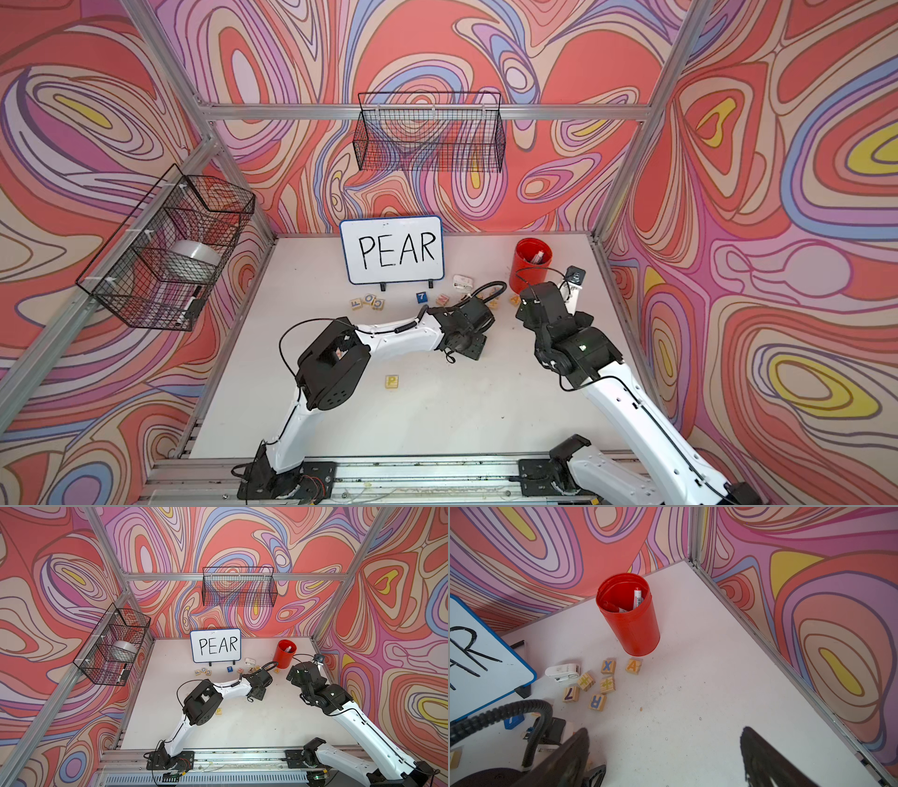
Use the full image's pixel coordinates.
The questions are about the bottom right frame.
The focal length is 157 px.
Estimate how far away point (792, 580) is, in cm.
31.8
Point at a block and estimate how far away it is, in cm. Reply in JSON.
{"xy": [634, 665], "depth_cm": 38.3}
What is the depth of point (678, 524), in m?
0.513
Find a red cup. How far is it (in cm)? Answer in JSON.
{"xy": [629, 616], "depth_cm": 28.8}
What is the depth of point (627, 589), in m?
0.347
